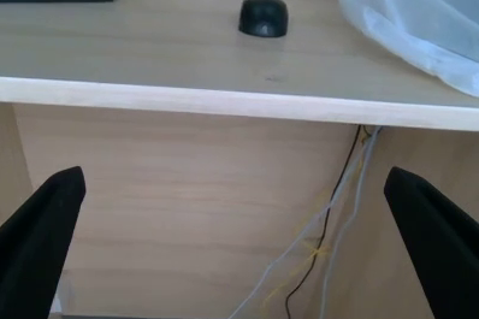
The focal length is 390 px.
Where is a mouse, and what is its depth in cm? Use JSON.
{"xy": [264, 18], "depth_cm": 40.0}
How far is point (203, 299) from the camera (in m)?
1.183
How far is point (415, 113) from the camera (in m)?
0.297
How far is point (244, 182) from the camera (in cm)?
91.5
